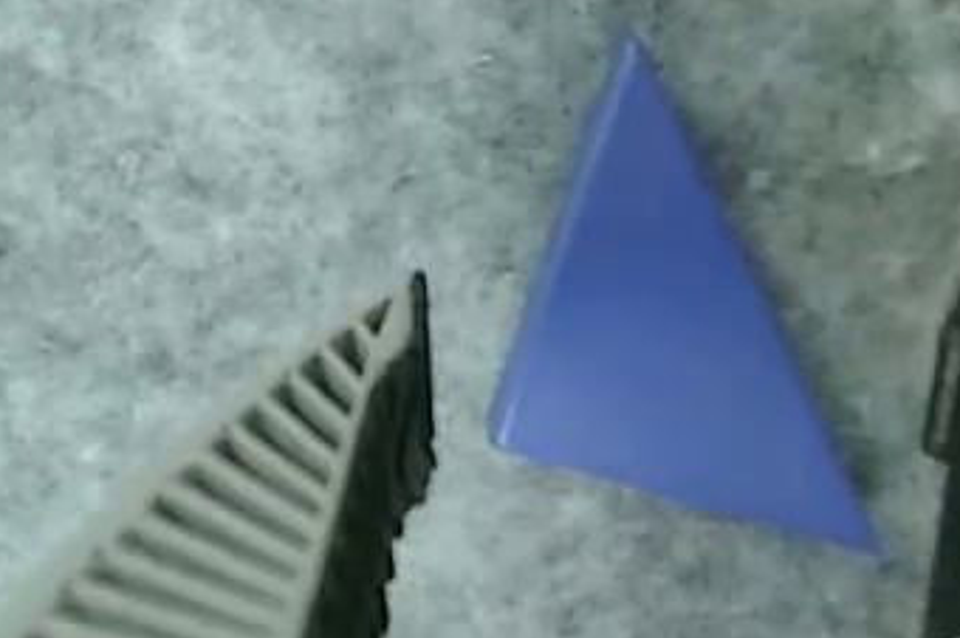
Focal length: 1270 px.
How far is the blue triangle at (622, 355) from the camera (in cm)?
14.4
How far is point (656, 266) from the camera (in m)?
0.14
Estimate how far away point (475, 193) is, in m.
0.15
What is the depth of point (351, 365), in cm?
11.5
